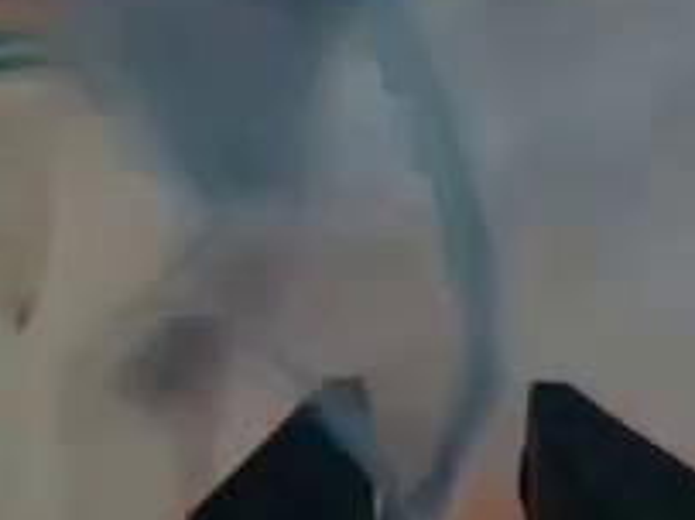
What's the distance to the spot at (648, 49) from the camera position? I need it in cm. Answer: ~42 centimeters
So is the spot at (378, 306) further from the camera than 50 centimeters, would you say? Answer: no
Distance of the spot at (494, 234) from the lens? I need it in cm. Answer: ~37 centimeters
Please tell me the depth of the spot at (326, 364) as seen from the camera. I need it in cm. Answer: ~34 centimeters
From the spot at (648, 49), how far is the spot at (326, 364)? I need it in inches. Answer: ~7 inches
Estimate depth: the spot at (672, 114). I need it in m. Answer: ~0.39 meters
